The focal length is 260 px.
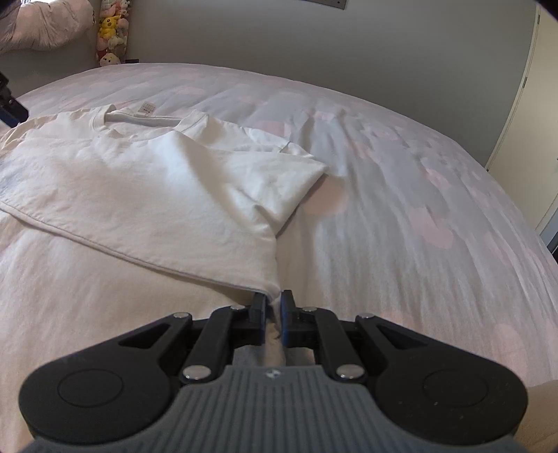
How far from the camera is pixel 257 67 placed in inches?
59.14

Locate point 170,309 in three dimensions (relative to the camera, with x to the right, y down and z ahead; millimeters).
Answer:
(-61, 44, 139)

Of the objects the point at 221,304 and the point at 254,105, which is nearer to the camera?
the point at 221,304

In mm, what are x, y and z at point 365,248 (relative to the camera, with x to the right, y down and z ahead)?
(78, 12, 216)

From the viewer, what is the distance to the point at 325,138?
398mm

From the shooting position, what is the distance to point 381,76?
1.389m

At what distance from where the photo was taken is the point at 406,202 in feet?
0.980

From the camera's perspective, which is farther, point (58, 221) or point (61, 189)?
point (61, 189)

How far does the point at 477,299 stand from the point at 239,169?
0.279 m

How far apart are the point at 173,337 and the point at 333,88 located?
1798mm

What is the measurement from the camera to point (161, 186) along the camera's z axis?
0.723ft

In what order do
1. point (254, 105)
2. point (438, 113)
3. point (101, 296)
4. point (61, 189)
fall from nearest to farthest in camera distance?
point (101, 296) → point (61, 189) → point (254, 105) → point (438, 113)

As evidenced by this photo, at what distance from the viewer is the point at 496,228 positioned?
1.068 feet

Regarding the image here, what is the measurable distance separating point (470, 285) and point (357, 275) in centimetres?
14.2

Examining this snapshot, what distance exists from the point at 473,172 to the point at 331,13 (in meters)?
1.404

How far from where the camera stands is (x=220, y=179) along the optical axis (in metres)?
0.243

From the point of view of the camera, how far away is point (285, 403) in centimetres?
4.6

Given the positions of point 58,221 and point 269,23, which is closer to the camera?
point 58,221

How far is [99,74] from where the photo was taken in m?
0.634

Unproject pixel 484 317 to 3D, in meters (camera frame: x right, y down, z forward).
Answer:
(0.202, 0.080, 0.180)

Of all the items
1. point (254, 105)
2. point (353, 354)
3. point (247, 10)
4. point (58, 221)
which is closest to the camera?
point (353, 354)

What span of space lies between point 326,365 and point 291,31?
6.039 ft

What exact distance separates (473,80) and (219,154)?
201.0 centimetres
